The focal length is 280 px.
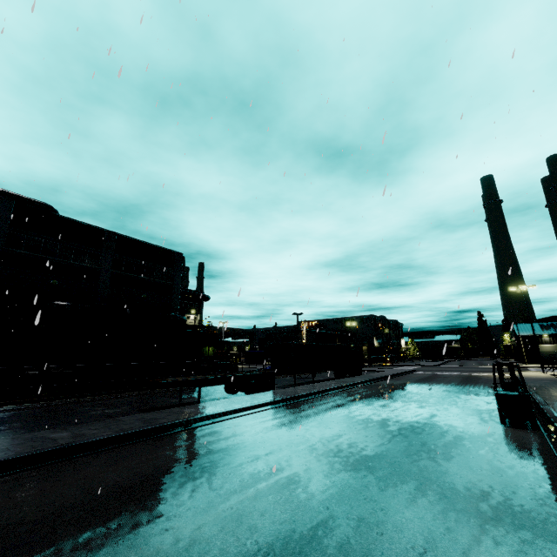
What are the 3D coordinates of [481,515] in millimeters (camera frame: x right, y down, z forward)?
(3483, 4065, 4773)

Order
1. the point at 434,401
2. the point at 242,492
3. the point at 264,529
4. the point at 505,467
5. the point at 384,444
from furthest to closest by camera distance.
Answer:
the point at 434,401 → the point at 384,444 → the point at 505,467 → the point at 242,492 → the point at 264,529

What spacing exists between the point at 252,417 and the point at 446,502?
874cm

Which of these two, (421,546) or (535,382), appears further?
(535,382)

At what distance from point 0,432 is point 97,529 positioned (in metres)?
10.8

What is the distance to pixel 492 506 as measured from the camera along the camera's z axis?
5.07 metres

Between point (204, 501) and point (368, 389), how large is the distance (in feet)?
61.9

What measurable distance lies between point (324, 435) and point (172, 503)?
18.7 feet

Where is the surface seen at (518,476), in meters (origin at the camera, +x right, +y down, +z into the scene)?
(5.38, 4.44, 6.25)

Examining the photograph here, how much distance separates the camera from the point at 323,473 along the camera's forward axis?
21.6 ft

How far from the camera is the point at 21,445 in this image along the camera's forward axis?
26.6 feet

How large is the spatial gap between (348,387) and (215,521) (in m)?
19.4

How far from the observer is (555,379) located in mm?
24297

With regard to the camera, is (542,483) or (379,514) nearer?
(379,514)

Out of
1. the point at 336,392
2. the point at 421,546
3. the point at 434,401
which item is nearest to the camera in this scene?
the point at 421,546

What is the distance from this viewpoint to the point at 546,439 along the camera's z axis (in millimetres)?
8609

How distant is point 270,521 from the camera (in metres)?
4.68

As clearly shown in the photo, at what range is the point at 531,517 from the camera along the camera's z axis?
15.4 ft

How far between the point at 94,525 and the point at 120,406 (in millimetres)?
13326

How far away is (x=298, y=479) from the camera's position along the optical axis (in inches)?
245

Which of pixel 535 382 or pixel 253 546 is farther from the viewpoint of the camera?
pixel 535 382

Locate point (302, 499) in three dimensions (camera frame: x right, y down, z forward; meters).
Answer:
(0.46, 4.27, 5.37)

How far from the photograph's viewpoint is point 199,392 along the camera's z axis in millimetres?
16453
